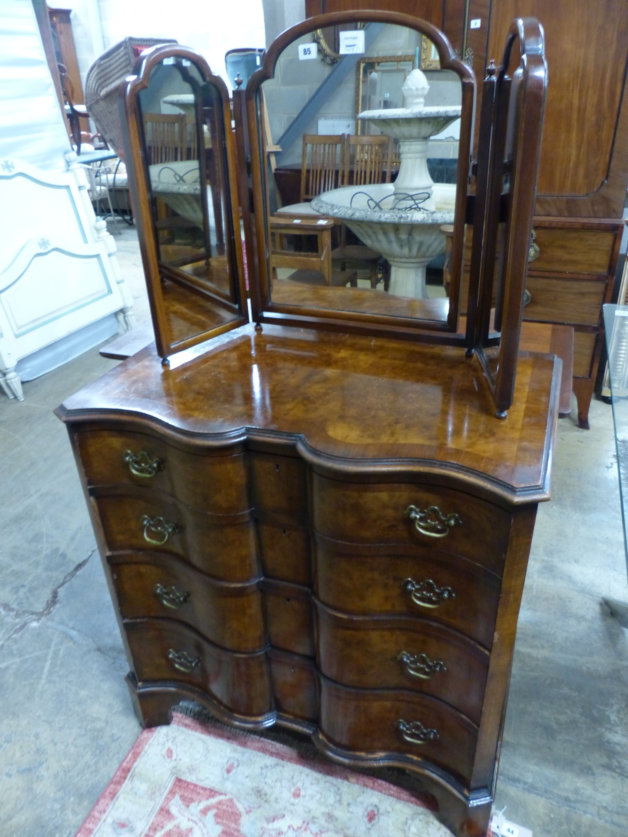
Does the camera see the mirror wooden frame at x=507, y=202 at a greater distance than the triple dressing mirror at x=342, y=188?
(A) Yes
(B) No
Answer: (B)
Estimate depth: the arched mirror panel at x=362, y=175.
(A) 1.53 m
(B) 0.76 m
(C) 0.38 m
(D) 0.19 m
Answer: (A)
Depth to the polished wooden top at x=346, y=405, please.
(A) 0.73 m
(B) 1.38 m
Answer: (B)
Please give distance of the arched mirror panel at x=362, y=175 from the triple dressing mirror at x=342, y=188.
(A) 0.05 m
(B) 0.01 m
(C) 0.02 m
Answer: (A)
What's the z-distance of the surface at x=219, y=700 from the camera?
(A) 0.53 m
(B) 0.93 m
(C) 0.30 m
(D) 1.65 m
Answer: (D)
Find the distance between the surface at x=475, y=451 and the camera.
(A) 1.25 m
(B) 0.64 m
Answer: (A)
The polished wooden top at x=346, y=405 to the surface at x=266, y=691, how far?
(A) 0.63 m
(B) 0.31 m
(C) 1.30 m
(D) 0.15 m
Answer: (A)
